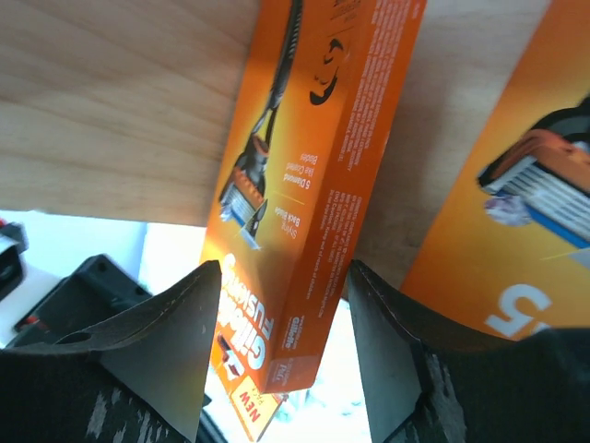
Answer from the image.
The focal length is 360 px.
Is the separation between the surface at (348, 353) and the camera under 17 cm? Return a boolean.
False
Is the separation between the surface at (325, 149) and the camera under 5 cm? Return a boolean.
False
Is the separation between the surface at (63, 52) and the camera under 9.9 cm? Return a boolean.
False
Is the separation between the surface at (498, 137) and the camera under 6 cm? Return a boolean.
False
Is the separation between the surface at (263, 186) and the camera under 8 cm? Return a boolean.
False
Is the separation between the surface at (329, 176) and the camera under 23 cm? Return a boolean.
True
